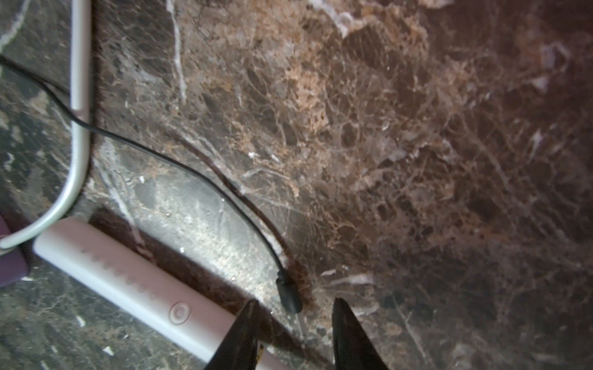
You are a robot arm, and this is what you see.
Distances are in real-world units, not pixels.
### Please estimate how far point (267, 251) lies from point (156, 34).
Straight line: 12.3 centimetres.

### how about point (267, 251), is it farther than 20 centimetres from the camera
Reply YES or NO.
NO.

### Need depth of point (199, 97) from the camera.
Estimated at 11.0 centimetres.

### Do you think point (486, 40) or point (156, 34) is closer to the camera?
I'd say point (486, 40).

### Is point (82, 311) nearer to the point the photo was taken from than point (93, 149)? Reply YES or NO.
NO.

